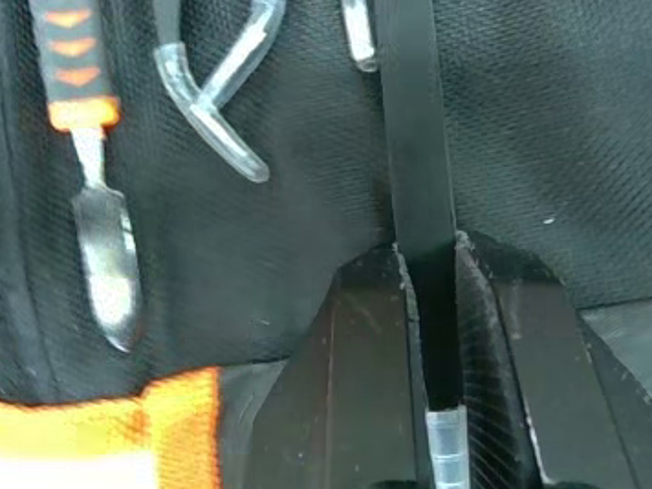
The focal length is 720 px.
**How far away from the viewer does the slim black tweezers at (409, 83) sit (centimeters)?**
I'd say 10.1cm.

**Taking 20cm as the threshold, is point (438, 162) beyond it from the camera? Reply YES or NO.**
NO

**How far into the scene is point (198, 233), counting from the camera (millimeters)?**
It's 112mm away.

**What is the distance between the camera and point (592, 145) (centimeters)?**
10.3cm, roughly.

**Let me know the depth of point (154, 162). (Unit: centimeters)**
I'd estimate 11.1cm.

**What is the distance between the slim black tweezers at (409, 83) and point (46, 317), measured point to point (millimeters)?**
I'd say 65mm.

